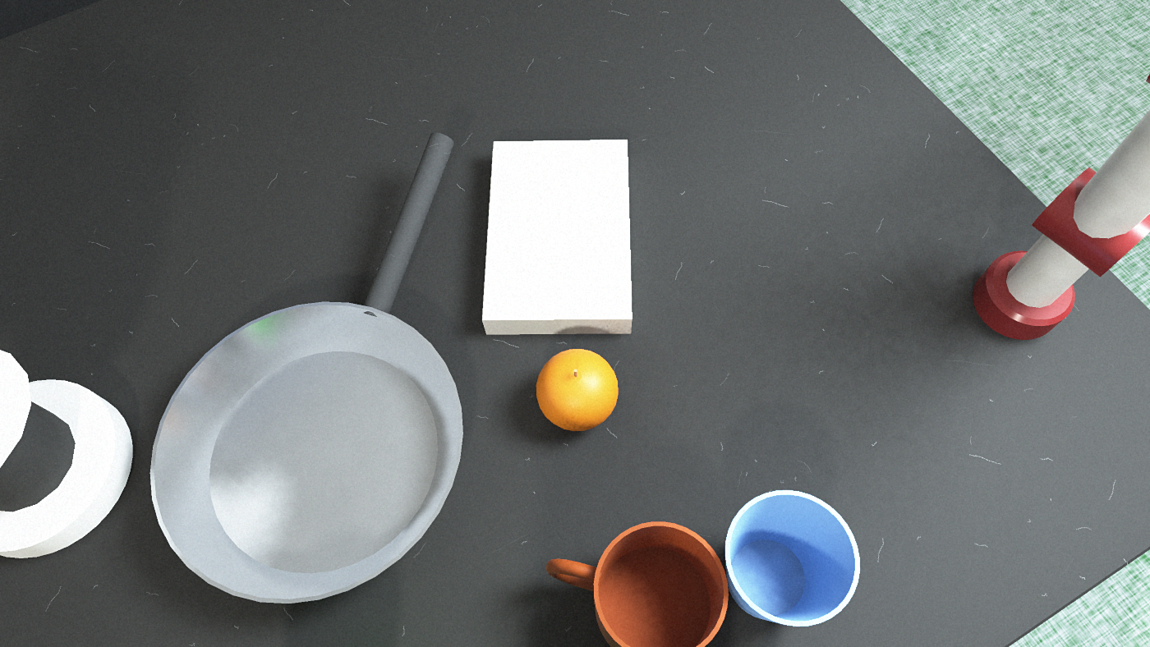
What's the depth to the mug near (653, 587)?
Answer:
61.3 cm.
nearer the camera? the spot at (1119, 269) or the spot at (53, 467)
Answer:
The spot at (53, 467).
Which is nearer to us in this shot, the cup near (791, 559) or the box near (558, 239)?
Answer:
The cup.
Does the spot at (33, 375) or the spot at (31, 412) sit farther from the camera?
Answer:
The spot at (33, 375).
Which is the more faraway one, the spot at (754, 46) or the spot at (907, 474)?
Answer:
The spot at (754, 46).
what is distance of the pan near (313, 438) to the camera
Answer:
67.2 cm.
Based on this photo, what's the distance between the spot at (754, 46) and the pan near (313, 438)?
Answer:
58.1 cm.
